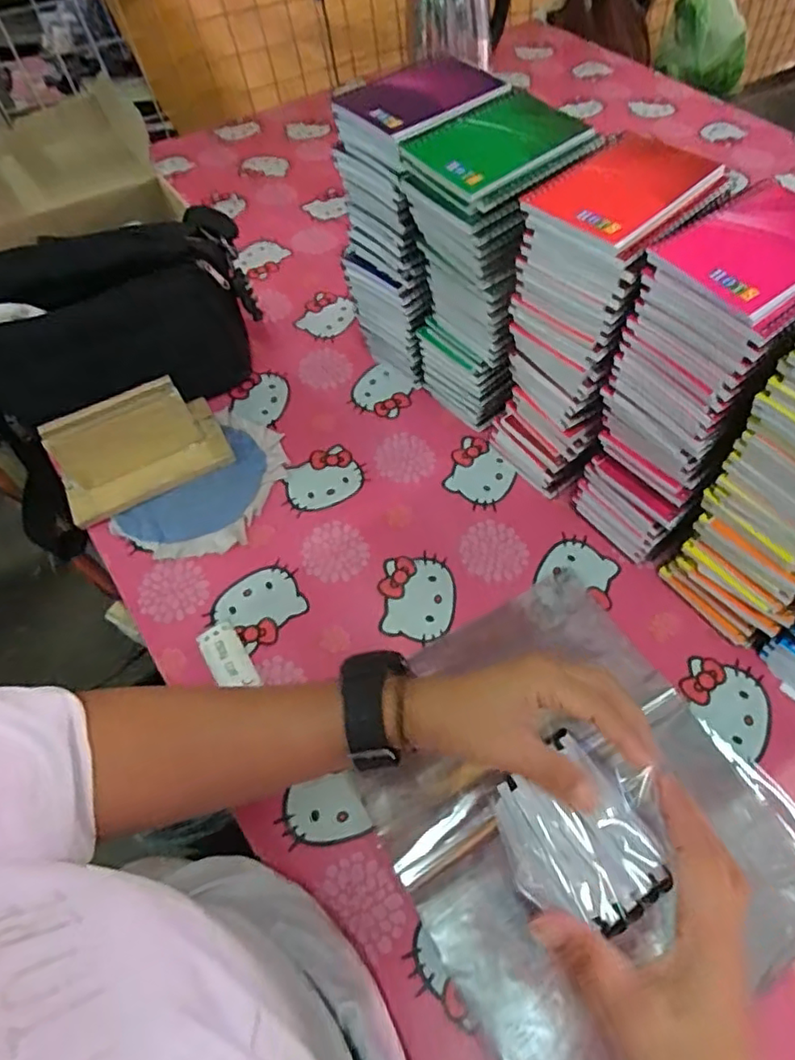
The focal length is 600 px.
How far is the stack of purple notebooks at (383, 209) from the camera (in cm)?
60.7
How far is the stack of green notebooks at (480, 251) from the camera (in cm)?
56.9
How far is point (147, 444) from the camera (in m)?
0.559
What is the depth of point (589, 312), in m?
0.474
